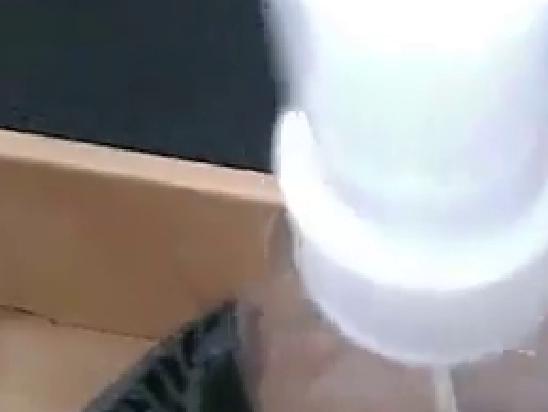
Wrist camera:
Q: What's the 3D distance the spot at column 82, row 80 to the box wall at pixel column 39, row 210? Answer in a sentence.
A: In the real scene, the spot at column 82, row 80 and the box wall at pixel column 39, row 210 are separated by 5.0 centimeters, point to point.
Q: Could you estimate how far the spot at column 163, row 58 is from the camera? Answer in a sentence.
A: The estimated depth of the spot at column 163, row 58 from the camera is 21.2 centimeters.
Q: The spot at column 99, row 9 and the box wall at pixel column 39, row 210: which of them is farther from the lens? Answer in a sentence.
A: Between the spot at column 99, row 9 and the box wall at pixel column 39, row 210, the one lying at greater depth is the spot at column 99, row 9.
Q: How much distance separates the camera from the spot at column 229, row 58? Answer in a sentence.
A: Relative to the camera, the spot at column 229, row 58 sits at a depth of 21.1 centimeters.
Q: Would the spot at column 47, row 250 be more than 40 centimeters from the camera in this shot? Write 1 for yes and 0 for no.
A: 0
